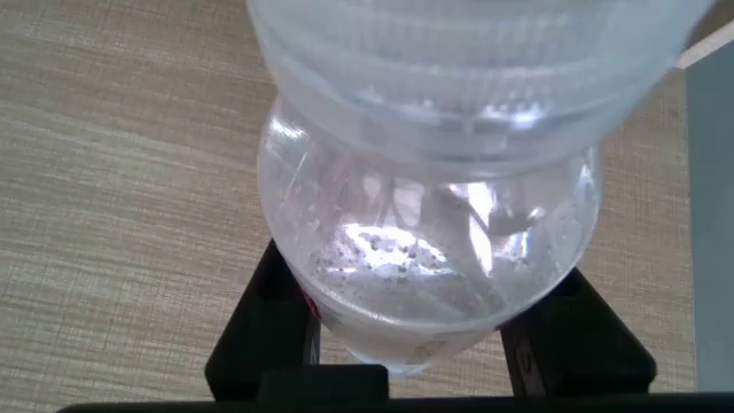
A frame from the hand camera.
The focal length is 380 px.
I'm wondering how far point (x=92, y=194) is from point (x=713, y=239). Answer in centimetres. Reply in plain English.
Around 38.5 centimetres.
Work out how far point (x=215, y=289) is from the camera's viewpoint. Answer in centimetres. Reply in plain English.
The camera is 20.1 centimetres from point (x=215, y=289).
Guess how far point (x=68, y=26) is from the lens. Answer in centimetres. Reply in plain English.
I'd estimate 22.5 centimetres.
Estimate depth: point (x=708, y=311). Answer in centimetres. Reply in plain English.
It's 23.5 centimetres away.
